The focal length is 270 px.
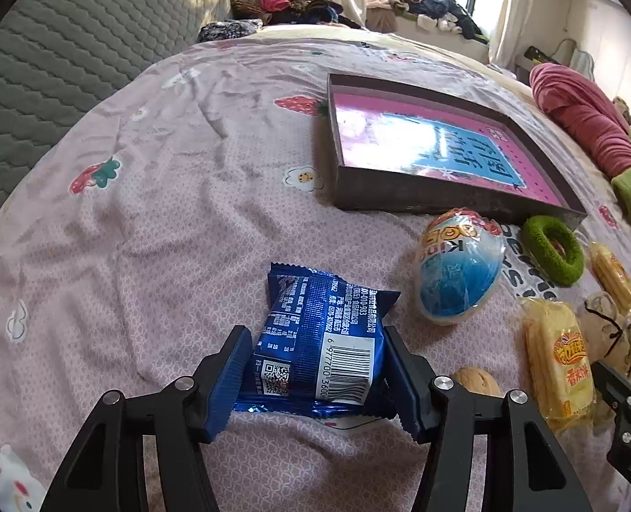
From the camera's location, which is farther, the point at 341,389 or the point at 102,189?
the point at 102,189

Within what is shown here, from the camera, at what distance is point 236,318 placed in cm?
12.7

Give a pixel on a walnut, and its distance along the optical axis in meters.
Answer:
(476, 380), 0.096 meters

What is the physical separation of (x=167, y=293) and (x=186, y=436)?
3.85 inches

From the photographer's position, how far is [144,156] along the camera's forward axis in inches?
8.05

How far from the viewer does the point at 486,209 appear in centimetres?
18.8

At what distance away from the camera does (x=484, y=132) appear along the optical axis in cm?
30.2

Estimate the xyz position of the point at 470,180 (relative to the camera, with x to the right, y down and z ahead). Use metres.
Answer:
(0.150, -0.074, 0.221)

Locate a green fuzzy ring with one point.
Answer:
(552, 251)

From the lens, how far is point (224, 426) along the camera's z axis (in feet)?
0.222

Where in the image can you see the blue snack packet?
[321, 337]

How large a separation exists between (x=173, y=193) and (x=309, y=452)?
0.186 meters

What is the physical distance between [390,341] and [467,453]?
6.1cm

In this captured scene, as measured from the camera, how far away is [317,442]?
0.089 meters

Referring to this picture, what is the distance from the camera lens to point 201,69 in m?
0.378

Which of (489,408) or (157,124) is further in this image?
(157,124)

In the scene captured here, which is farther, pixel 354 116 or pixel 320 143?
pixel 354 116

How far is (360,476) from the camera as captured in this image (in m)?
0.083

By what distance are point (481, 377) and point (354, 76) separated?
359 millimetres

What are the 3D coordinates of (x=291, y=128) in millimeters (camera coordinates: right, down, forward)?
(-25, -130, 249)

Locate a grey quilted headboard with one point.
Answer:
(63, 53)
